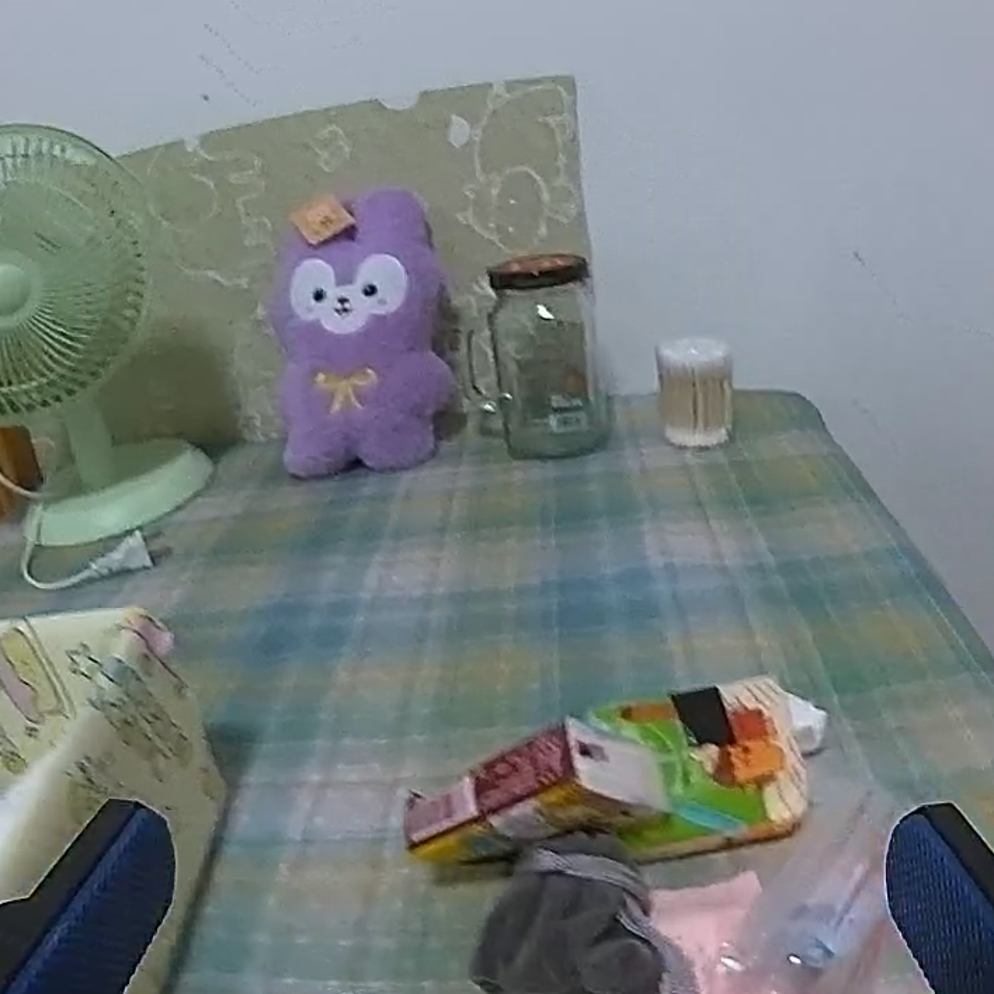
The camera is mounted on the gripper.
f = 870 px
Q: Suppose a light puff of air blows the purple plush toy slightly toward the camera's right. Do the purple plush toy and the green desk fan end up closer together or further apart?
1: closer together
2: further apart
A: 2: further apart
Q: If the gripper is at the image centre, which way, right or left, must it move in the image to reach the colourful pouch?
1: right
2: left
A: 1: right
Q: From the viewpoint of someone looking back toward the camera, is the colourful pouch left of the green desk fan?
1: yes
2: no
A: 1: yes
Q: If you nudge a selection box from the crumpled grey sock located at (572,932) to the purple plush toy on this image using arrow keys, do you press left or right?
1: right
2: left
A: 2: left
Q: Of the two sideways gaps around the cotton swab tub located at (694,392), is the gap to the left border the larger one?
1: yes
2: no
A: 1: yes
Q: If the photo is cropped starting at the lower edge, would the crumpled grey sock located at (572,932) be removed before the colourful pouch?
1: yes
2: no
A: 1: yes
